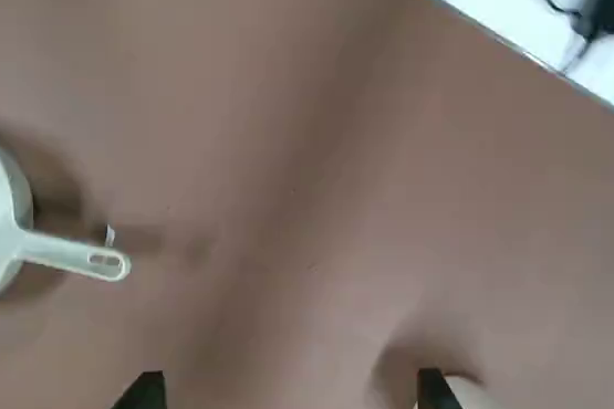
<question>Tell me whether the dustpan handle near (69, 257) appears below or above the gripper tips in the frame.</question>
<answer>above</answer>
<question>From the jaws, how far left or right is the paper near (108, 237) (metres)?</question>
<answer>left 0.248 m</answer>
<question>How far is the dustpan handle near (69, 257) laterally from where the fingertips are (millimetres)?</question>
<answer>left 285 mm</answer>
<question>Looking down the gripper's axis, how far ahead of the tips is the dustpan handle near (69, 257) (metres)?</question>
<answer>0.341 m</answer>
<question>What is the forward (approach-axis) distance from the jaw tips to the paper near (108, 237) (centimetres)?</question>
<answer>36.3 cm</answer>
